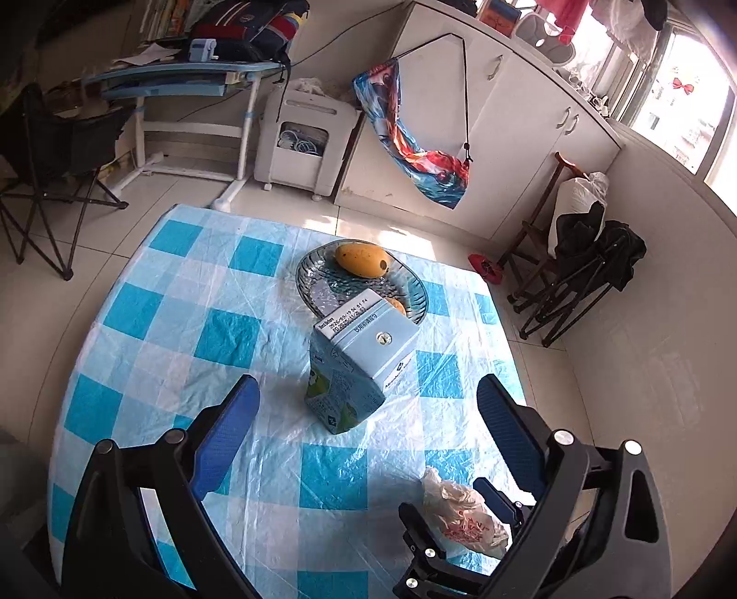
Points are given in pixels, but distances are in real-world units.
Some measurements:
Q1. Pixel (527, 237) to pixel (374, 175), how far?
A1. 821 mm.

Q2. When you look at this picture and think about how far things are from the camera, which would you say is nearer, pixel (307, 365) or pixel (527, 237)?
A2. Pixel (307, 365).

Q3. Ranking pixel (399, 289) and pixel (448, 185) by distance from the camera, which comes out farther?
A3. Pixel (448, 185).

